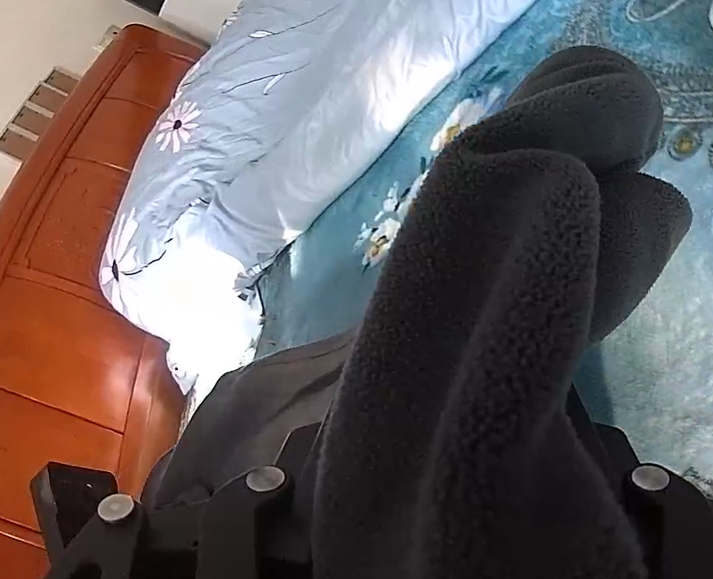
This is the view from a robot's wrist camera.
**If I drew a straight line from the spot at pixel (521,44) to the spot at pixel (517,508), how long would it be in inches?**
17.2 inches

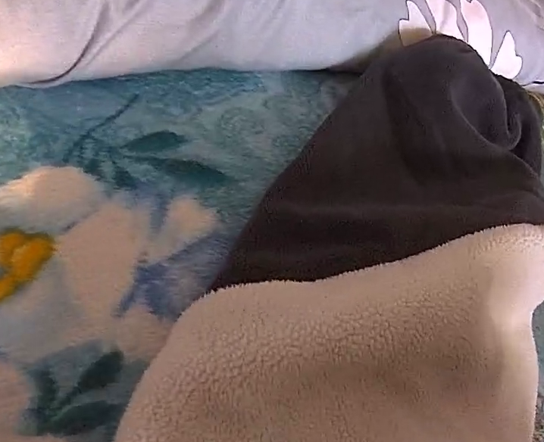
**If I drew a straight line from the dark cuff @ (404,165) to the spot at pixel (119,393), how long would it be in inches?**
5.6 inches

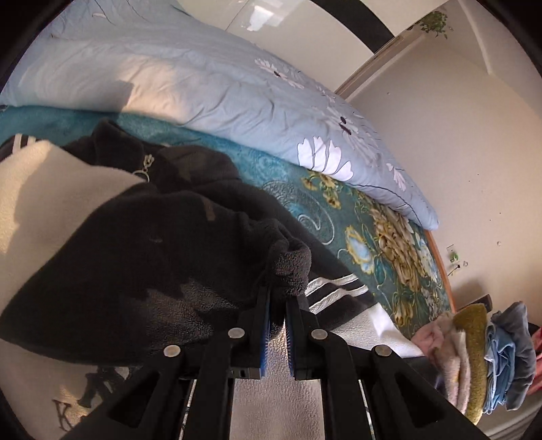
**If I drew a straight line from the black sleeve cuff @ (291,267) to the spot at pixel (283,124), how long would it be in inches?**
10.3 inches

